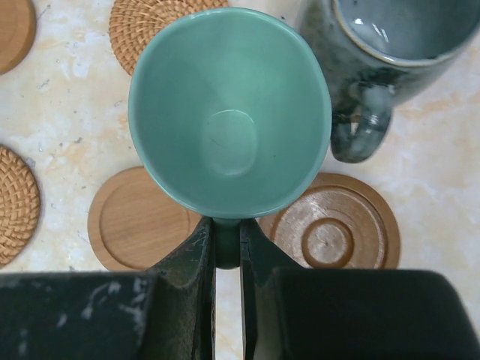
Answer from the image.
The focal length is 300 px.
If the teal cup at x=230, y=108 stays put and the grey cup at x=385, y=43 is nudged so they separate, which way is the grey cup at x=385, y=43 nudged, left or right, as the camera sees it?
right
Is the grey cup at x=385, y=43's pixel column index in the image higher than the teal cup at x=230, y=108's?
yes
